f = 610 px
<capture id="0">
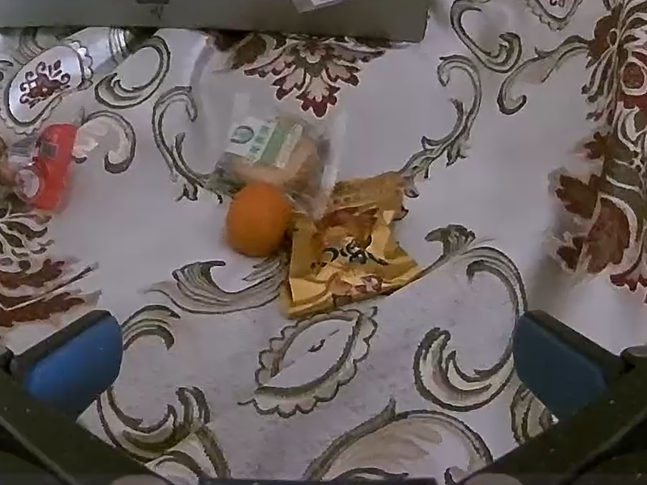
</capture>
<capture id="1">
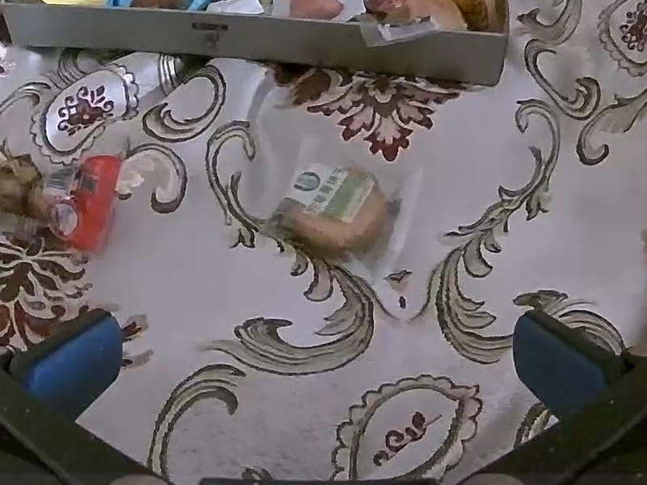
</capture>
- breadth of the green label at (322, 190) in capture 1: 3.9 cm
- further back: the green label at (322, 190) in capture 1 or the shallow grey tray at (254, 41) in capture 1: The shallow grey tray
